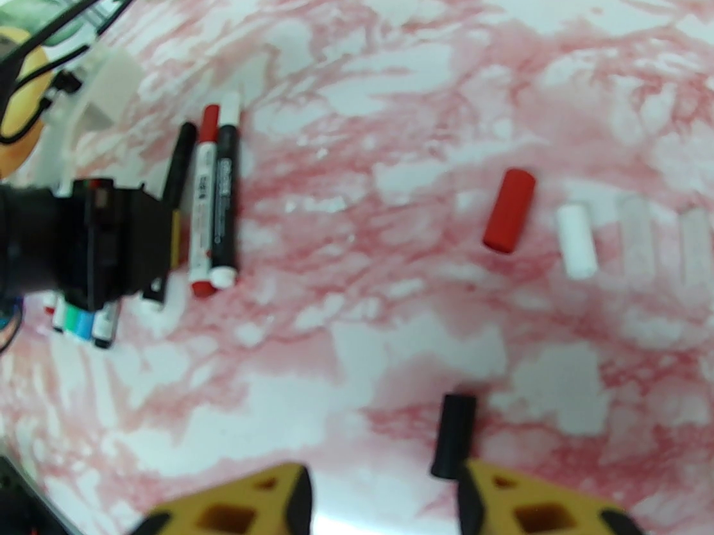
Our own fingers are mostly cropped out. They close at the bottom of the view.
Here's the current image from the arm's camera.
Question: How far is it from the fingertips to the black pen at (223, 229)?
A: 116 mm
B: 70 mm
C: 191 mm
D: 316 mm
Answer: C

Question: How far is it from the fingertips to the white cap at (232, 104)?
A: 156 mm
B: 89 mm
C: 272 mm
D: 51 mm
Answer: C

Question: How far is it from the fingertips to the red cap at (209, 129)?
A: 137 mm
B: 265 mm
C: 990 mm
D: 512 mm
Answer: B

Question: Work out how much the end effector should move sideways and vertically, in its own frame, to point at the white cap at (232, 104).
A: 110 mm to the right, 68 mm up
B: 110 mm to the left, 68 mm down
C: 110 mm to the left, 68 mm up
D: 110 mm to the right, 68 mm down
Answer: C

